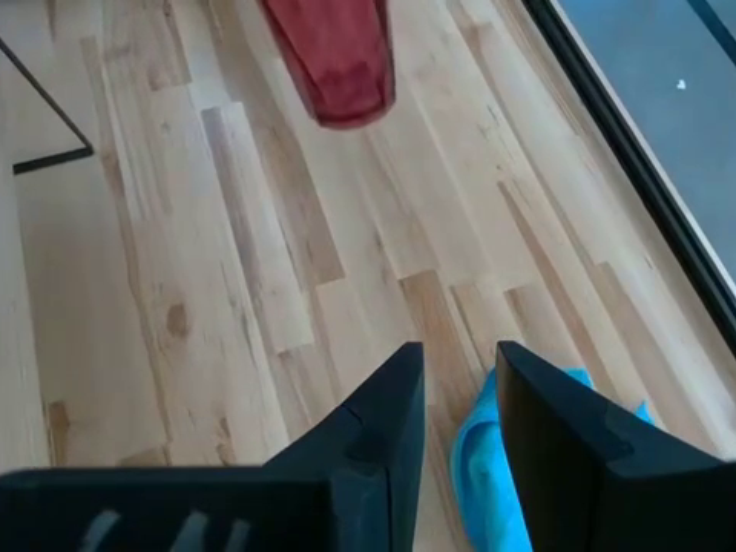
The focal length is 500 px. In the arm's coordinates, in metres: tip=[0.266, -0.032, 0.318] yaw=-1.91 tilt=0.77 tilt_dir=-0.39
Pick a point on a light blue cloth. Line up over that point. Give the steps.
Light blue cloth: at (486, 492)
Spot straight below the gripper: (411, 461)
Error right in the image ≈ 0.055 m
Error up in the image ≈ -0.024 m
Image right, in the arm's axes = (cos(yaw), sin(yaw)) = (cos(-1.91), sin(-1.91)) = (-0.333, -0.943)
Image up, in the arm's axes = (-sin(yaw), cos(yaw)) = (0.943, -0.333)
Move = error right * image right + error up * image up = 0.055 * (-0.333, -0.943) + (-0.024) * (0.943, -0.333) = (-0.041, -0.044) m
Goal = tip + move = (0.266, -0.032) + (-0.041, -0.044) = (0.225, -0.076) m
Distance to move = sqrt((-0.041)^2 + (-0.044)^2) = 0.060 m
Lined up before moving (within 0.02 m)? 0.060 >= 0.02, so no
